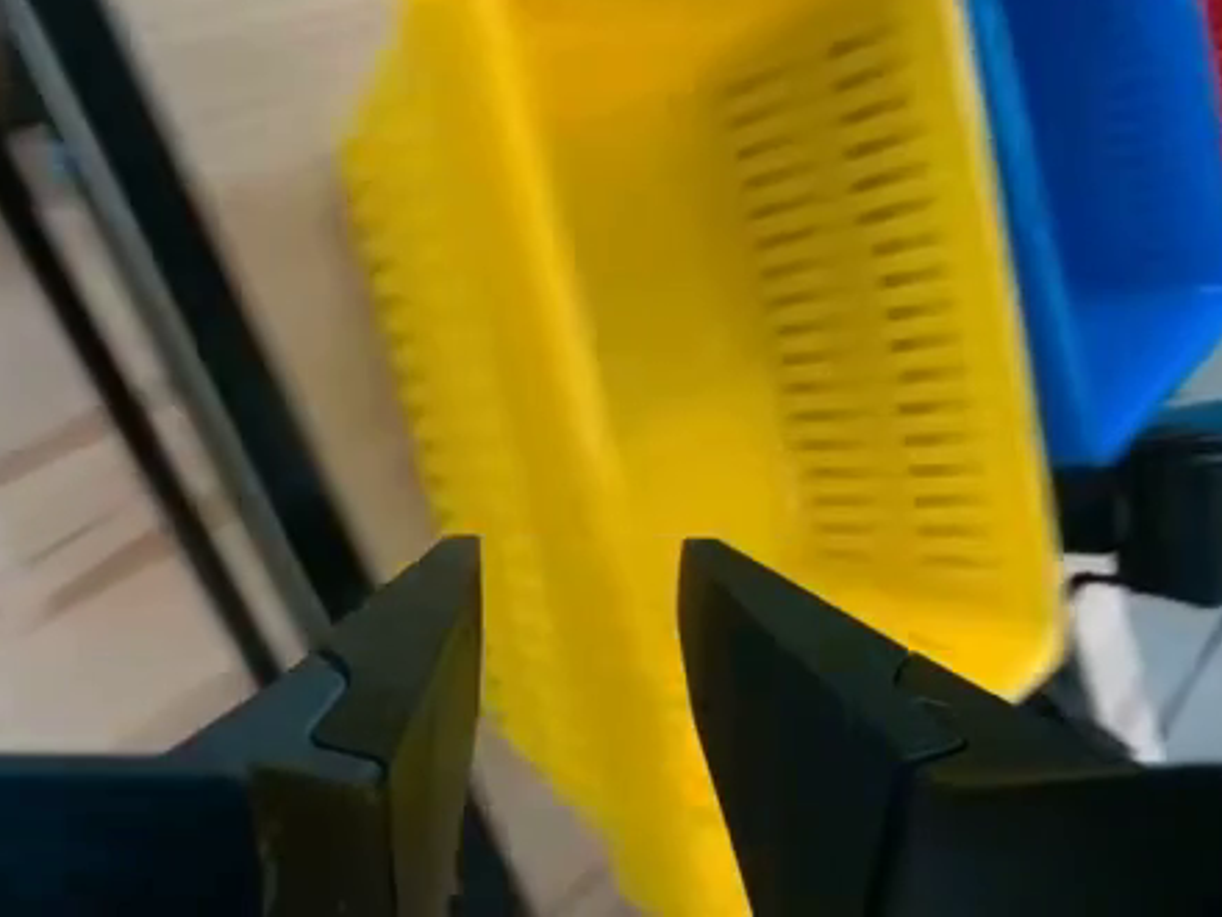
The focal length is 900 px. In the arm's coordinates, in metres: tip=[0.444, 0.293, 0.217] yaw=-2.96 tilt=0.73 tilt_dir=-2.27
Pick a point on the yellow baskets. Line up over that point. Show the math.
Yellow baskets: pixel (734, 334)
Where the gripper would land: (157, 534)
Gap right in the picture ~ 0.103 m
Gap up in the picture ~ 0.053 m
Picture right, in the arm's axes = (cos(yaw), sin(yaw)) = (cos(-2.96), sin(-2.96)) = (-0.984, -0.181)
Picture up, in the arm's axes = (-sin(yaw), cos(yaw)) = (0.181, -0.984)
Move = gap right * picture right + gap up * picture up = 0.103 * (-0.984, -0.181) + 0.053 * (0.181, -0.984) = (-0.092, -0.071) m
Target = tip + move = (0.444, 0.293) + (-0.092, -0.071) = (0.352, 0.222) m
Distance to move = sqrt((-0.092)**2 + (-0.071)**2) = 0.116 m
Already lined up (within 0.02 m)? 0.116 >= 0.02, so no
